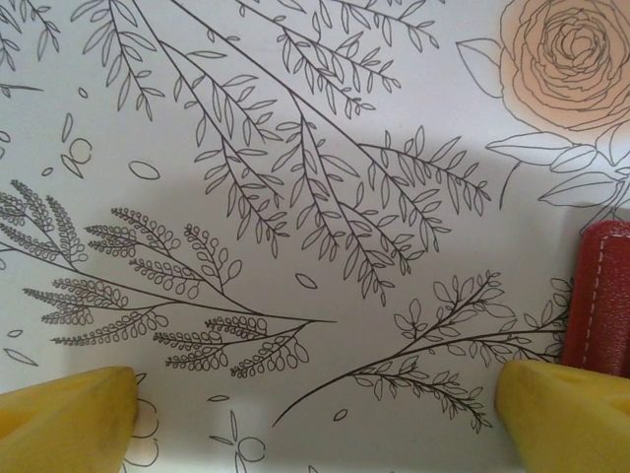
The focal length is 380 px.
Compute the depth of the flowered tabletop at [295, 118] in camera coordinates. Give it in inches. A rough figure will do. about 4 inches
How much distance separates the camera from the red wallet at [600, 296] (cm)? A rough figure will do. about 8 centimetres
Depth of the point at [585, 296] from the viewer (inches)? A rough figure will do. about 3 inches
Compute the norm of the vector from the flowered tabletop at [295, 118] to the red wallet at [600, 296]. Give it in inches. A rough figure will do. about 3 inches
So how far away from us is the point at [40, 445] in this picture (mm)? about 63 millimetres
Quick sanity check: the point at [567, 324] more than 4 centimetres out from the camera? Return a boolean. true
